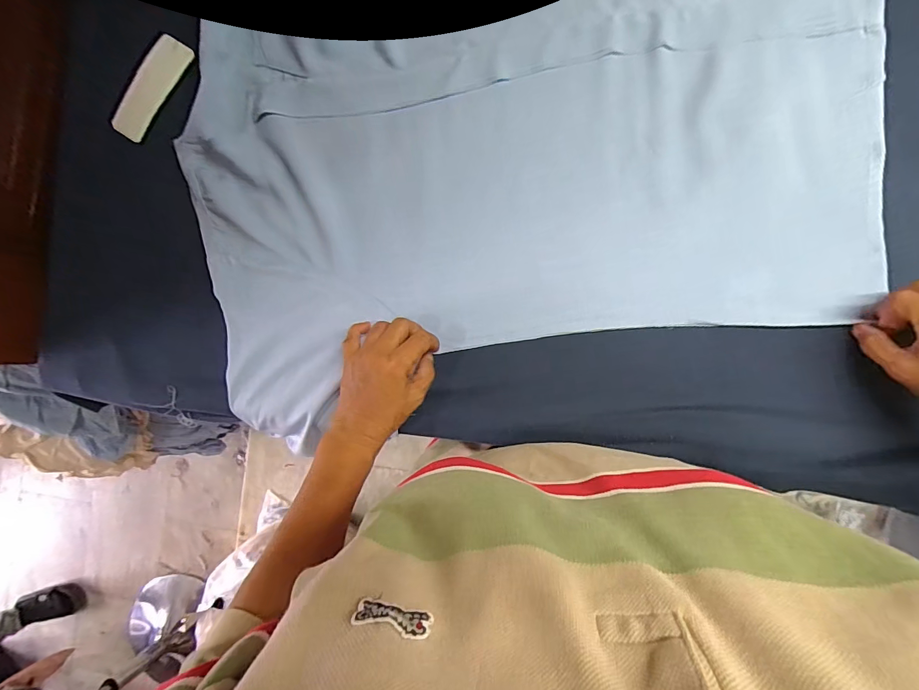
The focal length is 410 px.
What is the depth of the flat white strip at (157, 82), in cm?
46.3
